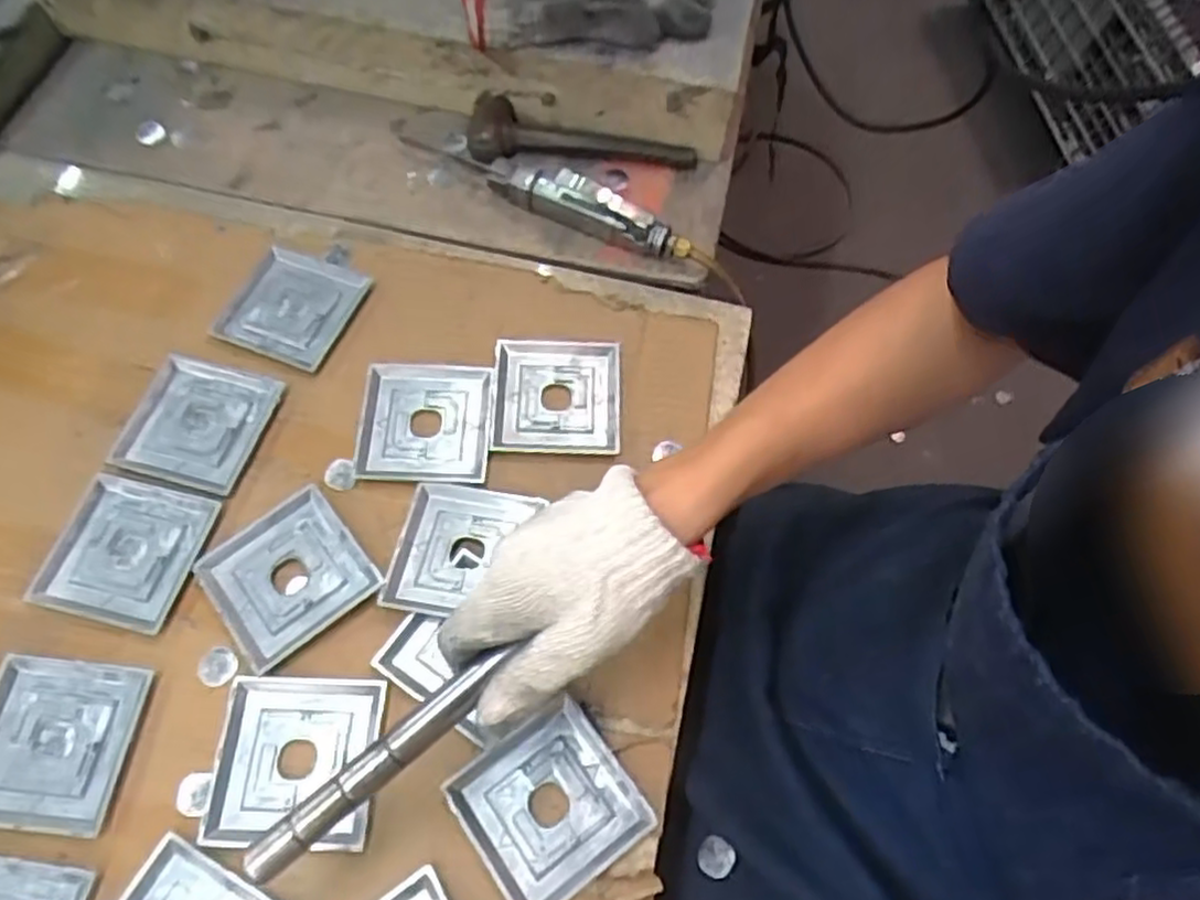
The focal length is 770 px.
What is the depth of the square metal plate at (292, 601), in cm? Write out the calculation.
Edge pixels: (223, 622), (349, 529)
True size across the line of sight ≈ 9.9 cm
Apparent size = √((349 − 223)² + (622 − 529)²) = 157 px
Depth = focal length × true size / apparent size = 770 × 9.9 / 157 = 48.6 cm
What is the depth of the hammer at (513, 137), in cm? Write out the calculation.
Edge pixels: (466, 146), (697, 153)
True size across the line of sight ≈ 19.8 cm
Apparent size = √((697 − 466)² + (153 − 146)²) = 231 px
Depth = focal length × true size / apparent size = 770 × 19.8 / 231 = 66.0 cm
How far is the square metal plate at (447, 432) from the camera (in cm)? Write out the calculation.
Edge pixels: (358, 424), (490, 424)
True size across the line of sight ≈ 9.2 cm
Apparent size = 490 − 358 = 132 px
Depth = focal length × true size / apparent size = 770 × 9.2 / 132 = 53.7 cm
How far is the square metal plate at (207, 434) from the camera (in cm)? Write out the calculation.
Edge pixels: (107, 462), (285, 384)
True size across the line of sight ≈ 13.6 cm
Apparent size = √((285 − 107)² + (462 − 384)²) = 194 px
Depth = focal length × true size / apparent size = 770 × 13.6 / 194 = 54.0 cm
